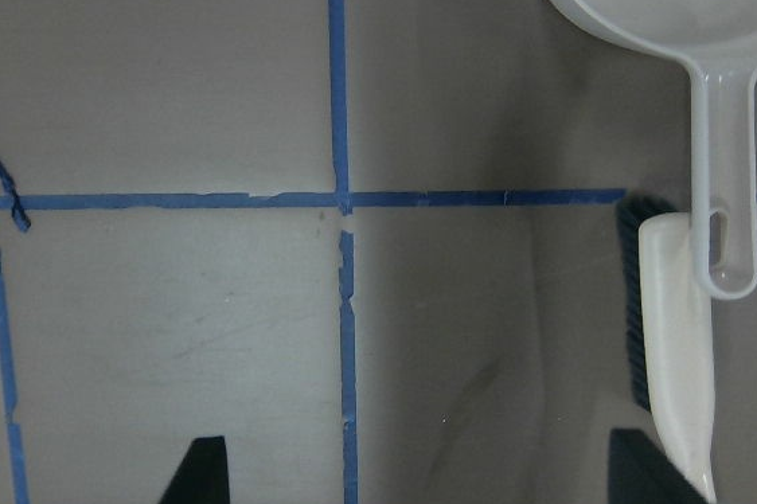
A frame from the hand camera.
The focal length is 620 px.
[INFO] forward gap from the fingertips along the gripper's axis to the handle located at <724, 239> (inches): 6.9
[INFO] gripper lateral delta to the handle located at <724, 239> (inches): right by 6.9
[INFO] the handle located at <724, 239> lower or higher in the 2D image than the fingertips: higher
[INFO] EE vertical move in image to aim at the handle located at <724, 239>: up
